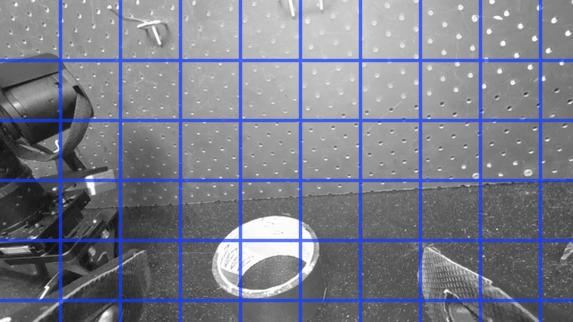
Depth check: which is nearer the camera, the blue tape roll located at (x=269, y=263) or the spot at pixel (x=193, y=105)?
the blue tape roll located at (x=269, y=263)
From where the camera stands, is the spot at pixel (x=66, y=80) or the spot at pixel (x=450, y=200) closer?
the spot at pixel (x=66, y=80)
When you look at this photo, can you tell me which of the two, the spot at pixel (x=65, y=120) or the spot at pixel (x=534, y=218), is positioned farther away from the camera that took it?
the spot at pixel (x=534, y=218)
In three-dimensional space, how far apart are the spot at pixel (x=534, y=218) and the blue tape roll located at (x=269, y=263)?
26.6cm
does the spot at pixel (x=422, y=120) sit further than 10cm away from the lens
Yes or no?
yes
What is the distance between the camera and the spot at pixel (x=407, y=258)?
27.4cm
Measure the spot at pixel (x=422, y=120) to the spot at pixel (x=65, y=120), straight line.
33.8cm
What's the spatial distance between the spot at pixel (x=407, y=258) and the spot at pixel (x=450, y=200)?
10.1cm
